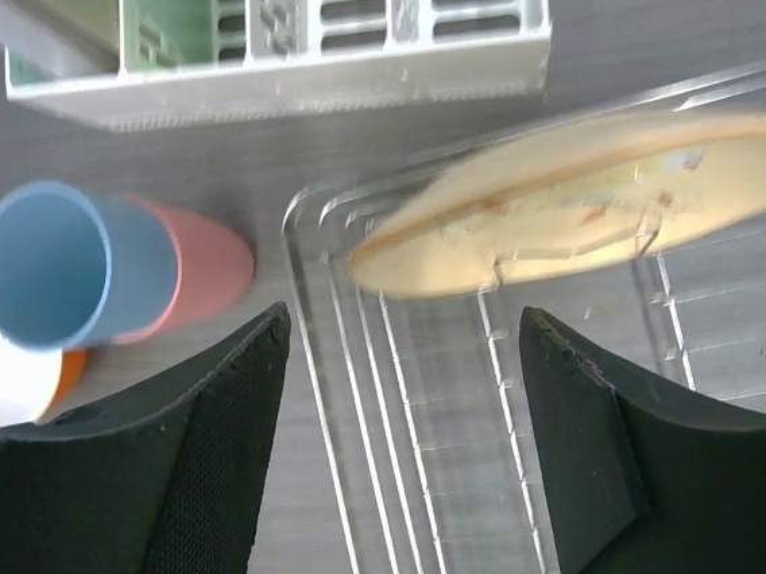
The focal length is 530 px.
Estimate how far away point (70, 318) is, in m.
0.28
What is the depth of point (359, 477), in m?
0.37
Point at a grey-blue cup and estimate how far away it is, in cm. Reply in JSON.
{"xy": [84, 264], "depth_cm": 29.7}
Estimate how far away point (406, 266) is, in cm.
25.0
